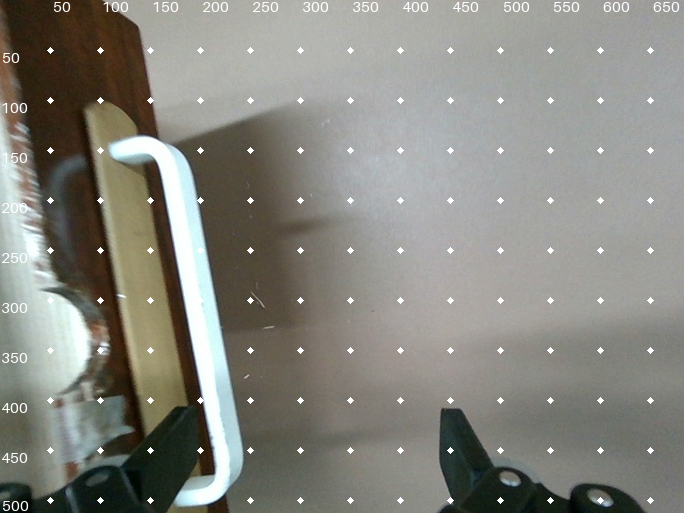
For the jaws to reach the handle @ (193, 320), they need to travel 5.2 cm to the left, 3.7 cm up and 1.0 cm forward.
